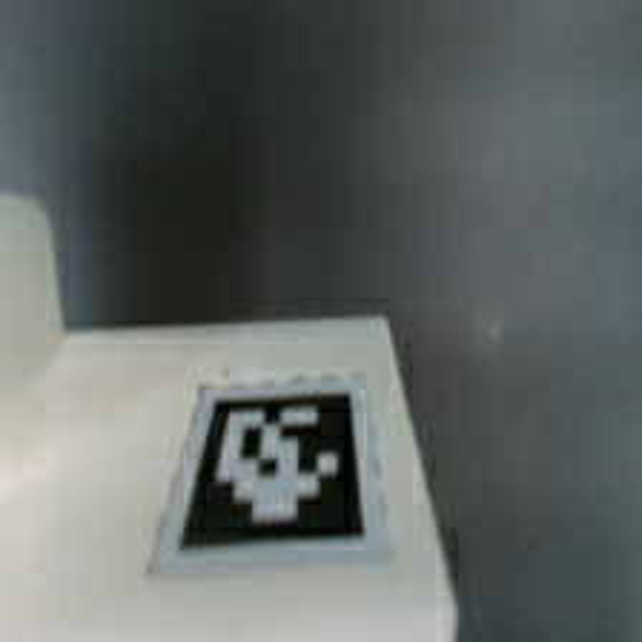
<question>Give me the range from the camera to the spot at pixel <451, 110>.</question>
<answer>13.1 centimeters</answer>
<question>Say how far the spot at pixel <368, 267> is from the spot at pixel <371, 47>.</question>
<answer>3.5 centimeters</answer>
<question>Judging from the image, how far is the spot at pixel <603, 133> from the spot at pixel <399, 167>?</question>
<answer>6.4 centimeters</answer>
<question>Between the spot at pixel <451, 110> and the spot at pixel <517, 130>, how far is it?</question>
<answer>2.1 centimeters</answer>
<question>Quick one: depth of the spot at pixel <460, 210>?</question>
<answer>13.7 centimeters</answer>
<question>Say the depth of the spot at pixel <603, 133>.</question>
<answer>13.9 centimeters</answer>
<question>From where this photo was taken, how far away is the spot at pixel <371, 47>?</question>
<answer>12.4 centimeters</answer>
